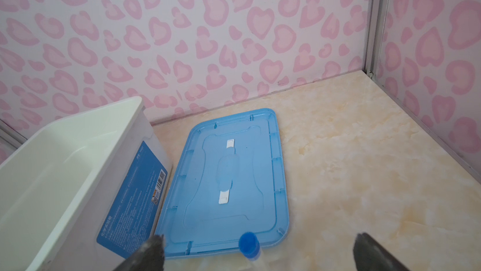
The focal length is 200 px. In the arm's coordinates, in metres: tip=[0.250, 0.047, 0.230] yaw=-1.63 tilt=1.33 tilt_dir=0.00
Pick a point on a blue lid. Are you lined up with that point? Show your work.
Blue lid: pixel (225, 199)
Going straight down, the gripper lands: below the picture
Error right in the picture ≈ -0.118 m
Error up in the picture ≈ 0.169 m
Picture right, in the arm's axes = (cos(yaw), sin(yaw)) = (cos(-1.63), sin(-1.63)) = (-0.059, -0.998)
Picture up, in the arm's axes = (-sin(yaw), cos(yaw)) = (0.998, -0.059)
Move = error right × picture right + error up × picture up = -0.118 × (-0.059, -0.998) + 0.169 × (0.998, -0.059) = (0.176, 0.108) m
New position = tip + move = (0.250, 0.047) + (0.176, 0.108) = (0.426, 0.155) m
Distance to move = √(0.176² + 0.108²) = 0.206 m
Lined up (within 0.02 m)? 0.206 ≥ 0.02, so no
